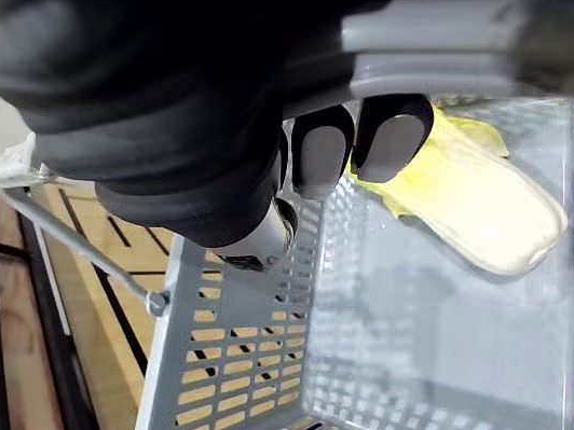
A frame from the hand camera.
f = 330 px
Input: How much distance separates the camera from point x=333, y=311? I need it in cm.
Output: 34.0 centimetres.
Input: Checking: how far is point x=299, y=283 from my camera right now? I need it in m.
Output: 0.342 metres.
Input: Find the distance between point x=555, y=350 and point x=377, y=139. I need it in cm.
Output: 25.6 centimetres.
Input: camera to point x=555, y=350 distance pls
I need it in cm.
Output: 24.9 centimetres.
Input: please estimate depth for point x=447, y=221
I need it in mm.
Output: 281 millimetres.
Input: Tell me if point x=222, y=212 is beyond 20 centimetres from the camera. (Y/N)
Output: N.
